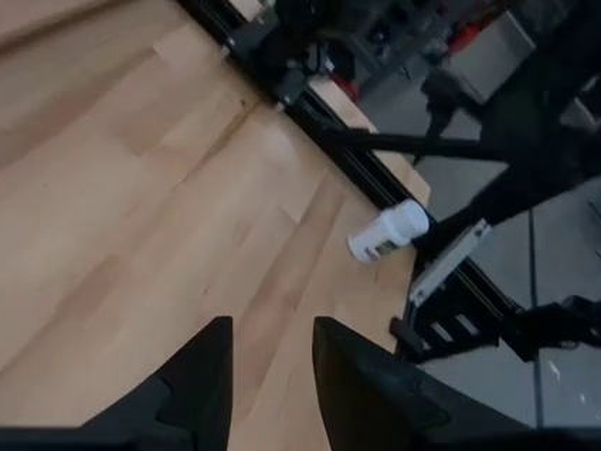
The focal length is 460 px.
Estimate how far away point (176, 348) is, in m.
0.402
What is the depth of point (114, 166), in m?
0.445
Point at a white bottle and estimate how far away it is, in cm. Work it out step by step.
Position in the image: (400, 224)
Opposite edges: (352, 250), (424, 213)
Span in pixels = sqrt((424 - 352)**2 + (250 - 213)**2) = 81 px
True span ~ 10.0 cm
Depth = focal length * true span / span in pixels = 460 * 10.0 / 81 = 56.8 cm
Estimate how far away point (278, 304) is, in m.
0.495
